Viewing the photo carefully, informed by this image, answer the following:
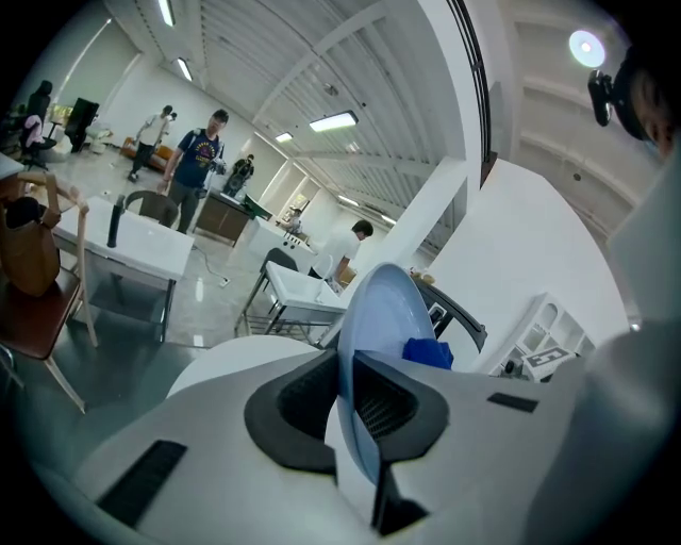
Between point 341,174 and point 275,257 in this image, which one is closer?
point 275,257

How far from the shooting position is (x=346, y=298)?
1488 mm

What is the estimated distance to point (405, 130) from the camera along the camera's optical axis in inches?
61.94

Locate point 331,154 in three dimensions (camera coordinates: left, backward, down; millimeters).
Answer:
(222, -3470, -2878)

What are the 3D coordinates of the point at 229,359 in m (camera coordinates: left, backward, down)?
(0.225, -0.264, 0.179)

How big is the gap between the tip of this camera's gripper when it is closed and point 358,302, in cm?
3.1

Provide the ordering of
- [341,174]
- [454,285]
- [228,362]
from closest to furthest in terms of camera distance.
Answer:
1. [228,362]
2. [454,285]
3. [341,174]

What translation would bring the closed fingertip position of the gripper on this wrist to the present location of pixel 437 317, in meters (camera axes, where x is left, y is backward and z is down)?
(-0.458, -0.576, 0.171)

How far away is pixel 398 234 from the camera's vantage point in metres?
1.383

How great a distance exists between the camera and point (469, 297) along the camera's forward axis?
163.0 cm

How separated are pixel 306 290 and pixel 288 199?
457.3 centimetres

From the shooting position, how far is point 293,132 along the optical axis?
3.369m

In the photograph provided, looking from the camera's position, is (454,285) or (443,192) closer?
(443,192)

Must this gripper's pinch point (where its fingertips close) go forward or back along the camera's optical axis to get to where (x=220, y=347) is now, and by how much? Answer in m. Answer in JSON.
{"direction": "forward", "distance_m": 0.160}

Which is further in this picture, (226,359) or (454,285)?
(454,285)

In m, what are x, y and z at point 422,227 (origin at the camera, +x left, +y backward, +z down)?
(-0.736, -1.318, -0.392)

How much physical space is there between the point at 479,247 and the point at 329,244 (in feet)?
6.470

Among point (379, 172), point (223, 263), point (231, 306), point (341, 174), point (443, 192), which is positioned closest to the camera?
point (443, 192)

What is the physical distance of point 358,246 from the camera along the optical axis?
198.1cm

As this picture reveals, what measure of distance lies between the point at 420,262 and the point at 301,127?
4.541 metres

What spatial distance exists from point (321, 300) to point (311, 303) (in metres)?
0.169

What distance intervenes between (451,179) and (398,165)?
4.123ft

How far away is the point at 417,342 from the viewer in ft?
0.611

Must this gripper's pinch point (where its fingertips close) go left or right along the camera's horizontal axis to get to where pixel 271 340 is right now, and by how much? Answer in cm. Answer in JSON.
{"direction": "left", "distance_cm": 19.0}

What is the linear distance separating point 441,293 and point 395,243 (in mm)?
724

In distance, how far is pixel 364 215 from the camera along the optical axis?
4969 mm

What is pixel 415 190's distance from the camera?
2796 millimetres
